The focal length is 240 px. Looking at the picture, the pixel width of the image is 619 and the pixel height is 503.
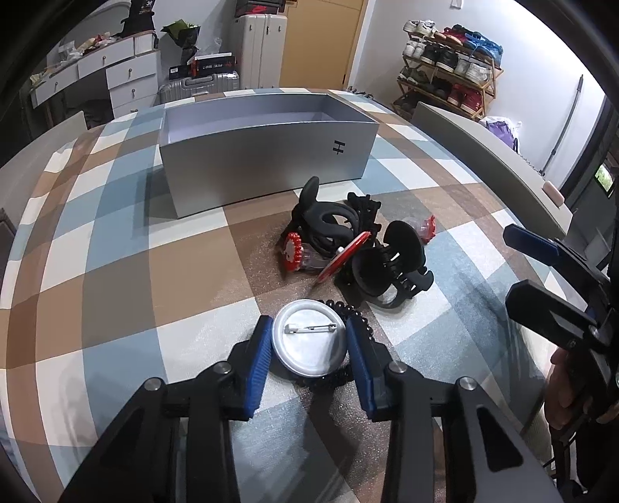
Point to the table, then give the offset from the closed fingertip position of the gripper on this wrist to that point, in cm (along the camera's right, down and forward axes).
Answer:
(116, 271), offset (-13.8, -3.0, -0.2)

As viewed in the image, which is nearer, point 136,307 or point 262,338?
point 262,338

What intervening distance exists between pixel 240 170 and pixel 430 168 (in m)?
0.26

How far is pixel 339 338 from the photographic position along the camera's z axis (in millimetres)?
116

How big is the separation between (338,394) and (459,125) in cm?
52.7

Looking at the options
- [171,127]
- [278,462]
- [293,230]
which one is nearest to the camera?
[278,462]

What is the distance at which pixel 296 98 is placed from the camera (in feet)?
0.71

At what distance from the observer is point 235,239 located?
161 millimetres

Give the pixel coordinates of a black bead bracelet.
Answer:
[362,323]

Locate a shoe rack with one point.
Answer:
[449, 70]

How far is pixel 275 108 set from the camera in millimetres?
215

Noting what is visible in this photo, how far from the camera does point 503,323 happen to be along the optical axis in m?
0.15

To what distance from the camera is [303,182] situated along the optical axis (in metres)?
0.20

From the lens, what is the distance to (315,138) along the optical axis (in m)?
0.17

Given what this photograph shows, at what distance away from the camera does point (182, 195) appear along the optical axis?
0.15m

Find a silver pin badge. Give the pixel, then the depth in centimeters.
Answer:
(308, 344), 11.2 centimeters

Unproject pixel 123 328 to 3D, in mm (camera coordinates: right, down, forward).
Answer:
(-114, 39, 109)

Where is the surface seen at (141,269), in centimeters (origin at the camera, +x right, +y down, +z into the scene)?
(-11.5, 0.4, 13.4)

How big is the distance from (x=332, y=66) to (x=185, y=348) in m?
2.55

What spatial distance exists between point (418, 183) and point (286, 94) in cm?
18.1

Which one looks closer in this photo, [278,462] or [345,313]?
[278,462]

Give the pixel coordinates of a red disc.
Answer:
(344, 257)

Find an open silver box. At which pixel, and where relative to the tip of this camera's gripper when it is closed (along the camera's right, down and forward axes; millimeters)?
[271,163], offset (-29, -112, 38)
